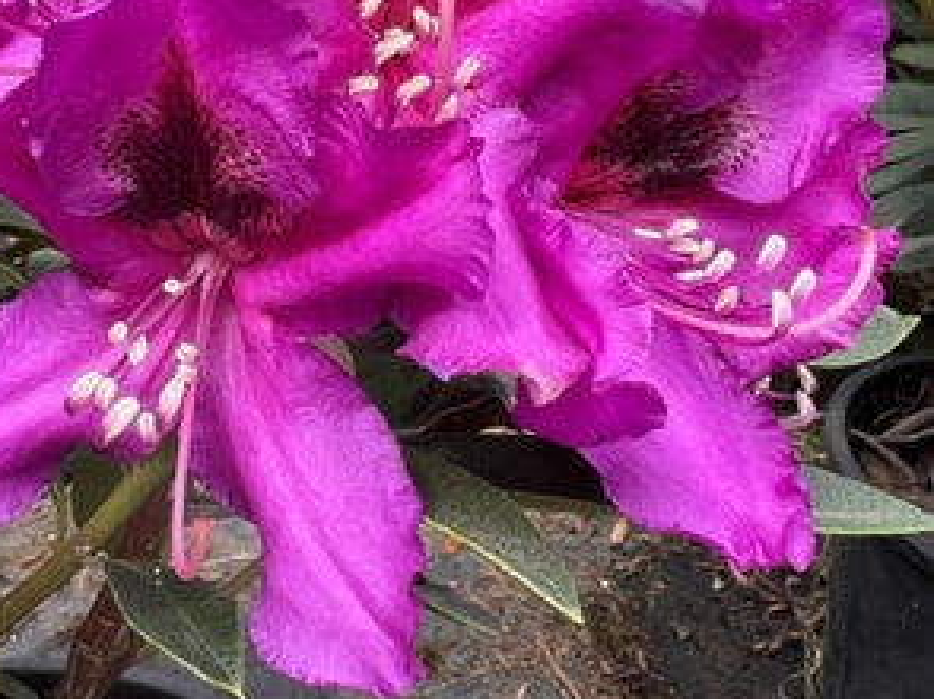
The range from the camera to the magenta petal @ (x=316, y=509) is 32cm.
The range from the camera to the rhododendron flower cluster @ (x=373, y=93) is 33cm.
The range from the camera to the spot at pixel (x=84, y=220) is 34cm.
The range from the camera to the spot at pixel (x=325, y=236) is 33cm.
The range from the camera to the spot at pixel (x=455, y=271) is 31cm.
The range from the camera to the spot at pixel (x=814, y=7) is 35cm.
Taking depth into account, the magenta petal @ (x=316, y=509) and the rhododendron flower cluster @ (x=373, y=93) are 6cm apart.
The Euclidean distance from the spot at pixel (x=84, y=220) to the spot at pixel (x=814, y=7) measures 11cm.
